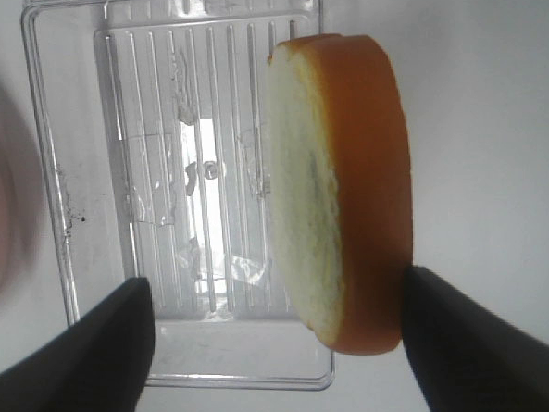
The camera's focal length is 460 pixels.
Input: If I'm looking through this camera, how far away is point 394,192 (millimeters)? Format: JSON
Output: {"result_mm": 112}
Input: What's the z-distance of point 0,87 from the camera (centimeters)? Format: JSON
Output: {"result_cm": 25.9}
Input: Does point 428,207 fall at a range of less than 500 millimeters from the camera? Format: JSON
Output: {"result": true}
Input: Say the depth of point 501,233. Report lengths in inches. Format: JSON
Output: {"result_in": 9.8}
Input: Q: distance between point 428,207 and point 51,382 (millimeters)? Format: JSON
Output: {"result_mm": 214}
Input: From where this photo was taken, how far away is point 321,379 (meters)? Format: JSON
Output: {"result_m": 0.232}
